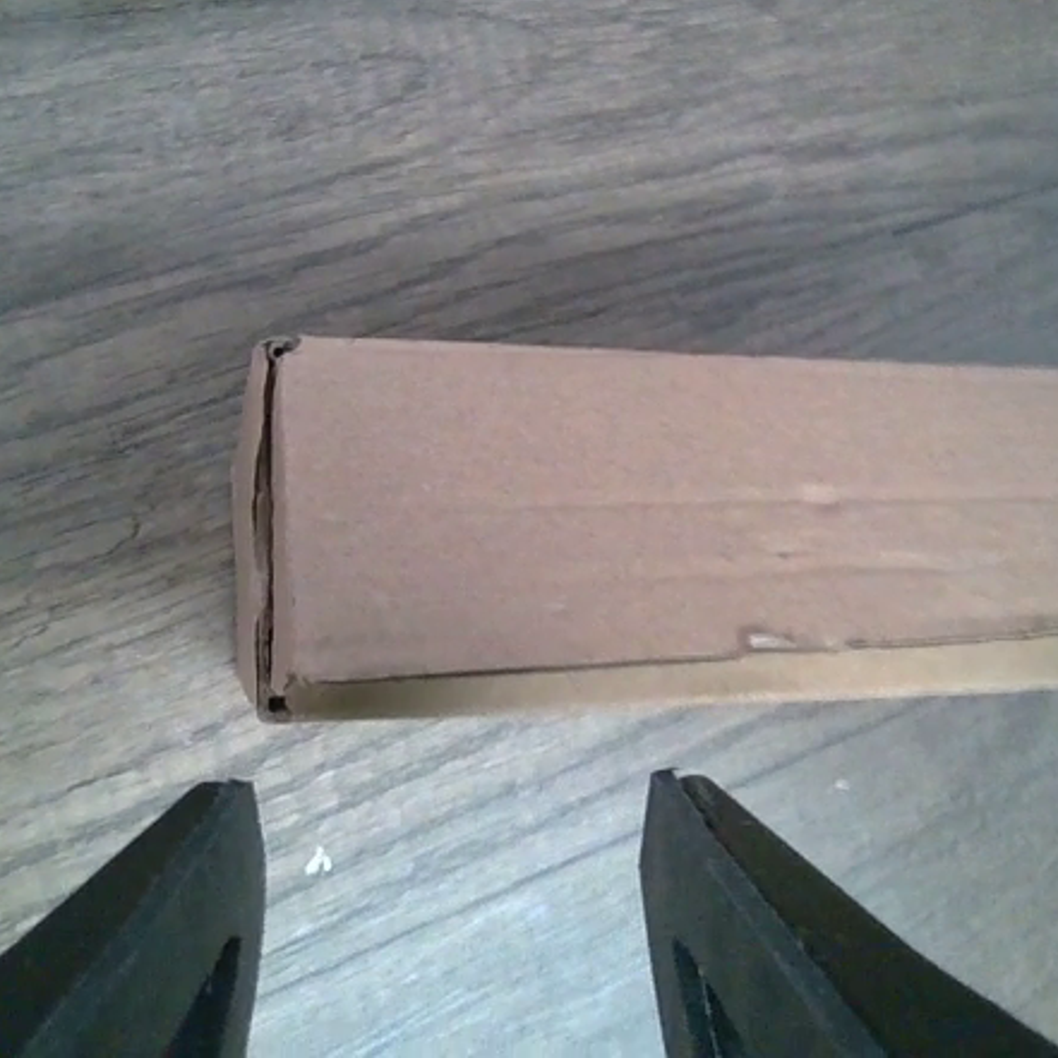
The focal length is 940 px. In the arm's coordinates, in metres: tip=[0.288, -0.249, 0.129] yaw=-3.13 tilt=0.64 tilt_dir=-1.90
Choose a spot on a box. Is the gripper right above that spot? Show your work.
Box: pixel (483, 529)
Where the gripper would land: (324, 731)
Gap right in the picture ≈ 0.007 m
Gap up in the picture ≈ 0.033 m
Picture right, in the arm's axes = (cos(yaw), sin(yaw)) = (cos(-3.13), sin(-3.13)) = (-1.000, -0.012)
Picture up, in the arm's axes = (-sin(yaw), cos(yaw)) = (0.012, -1.000)
Move = gap right * picture right + gap up * picture up = 0.007 * (-1.000, -0.012) + 0.033 * (0.012, -1.000) = (-0.007, -0.033) m
New position = tip + move = (0.288, -0.249) + (-0.007, -0.033) = (0.281, -0.282) m
Distance to move = sqrt((-0.007)^2 + (-0.033)^2) = 0.034 m
Lined up (within 0.02 m)? 0.034 >= 0.02, so no
